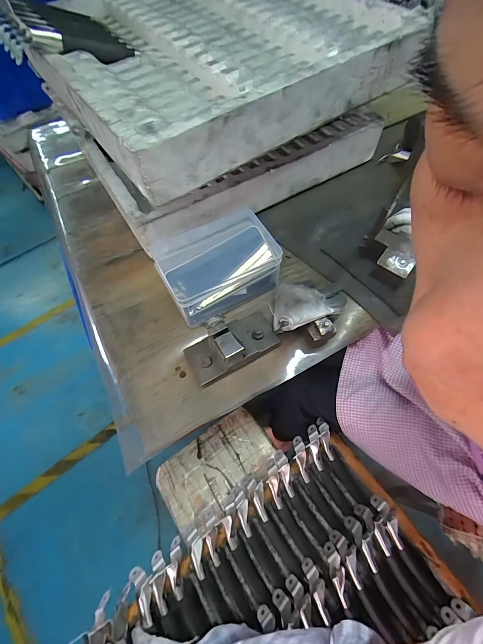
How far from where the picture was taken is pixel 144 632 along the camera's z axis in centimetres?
46.6

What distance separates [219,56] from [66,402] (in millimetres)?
1294

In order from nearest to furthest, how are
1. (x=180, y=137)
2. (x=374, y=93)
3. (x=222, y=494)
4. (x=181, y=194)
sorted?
(x=180, y=137) < (x=181, y=194) < (x=374, y=93) < (x=222, y=494)

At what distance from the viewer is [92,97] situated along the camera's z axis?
39.2 centimetres

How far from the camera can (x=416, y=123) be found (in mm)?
653

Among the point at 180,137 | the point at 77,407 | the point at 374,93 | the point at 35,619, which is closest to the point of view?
the point at 180,137

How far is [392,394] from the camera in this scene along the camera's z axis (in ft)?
1.672

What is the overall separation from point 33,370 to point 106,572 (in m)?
0.810

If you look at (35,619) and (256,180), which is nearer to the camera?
(256,180)

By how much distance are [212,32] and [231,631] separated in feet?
3.162

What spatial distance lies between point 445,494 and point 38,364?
1.447 meters

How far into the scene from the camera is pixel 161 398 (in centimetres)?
42.7

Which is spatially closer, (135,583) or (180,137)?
(180,137)

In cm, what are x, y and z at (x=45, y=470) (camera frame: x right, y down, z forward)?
(-74.5, 56.4, 118.3)

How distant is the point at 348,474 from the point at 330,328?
0.346m

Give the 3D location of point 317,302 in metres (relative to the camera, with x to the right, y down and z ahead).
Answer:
(0.109, -0.028, 0.423)

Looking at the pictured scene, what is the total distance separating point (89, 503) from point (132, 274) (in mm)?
916

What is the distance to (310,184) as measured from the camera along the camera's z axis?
619 millimetres

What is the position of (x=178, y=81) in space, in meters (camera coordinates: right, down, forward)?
(-0.099, -0.384, 0.470)

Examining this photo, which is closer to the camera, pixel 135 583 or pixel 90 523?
pixel 135 583

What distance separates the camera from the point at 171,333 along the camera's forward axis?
47.8 cm

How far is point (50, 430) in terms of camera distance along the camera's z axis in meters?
1.241

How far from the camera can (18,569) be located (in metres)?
0.986
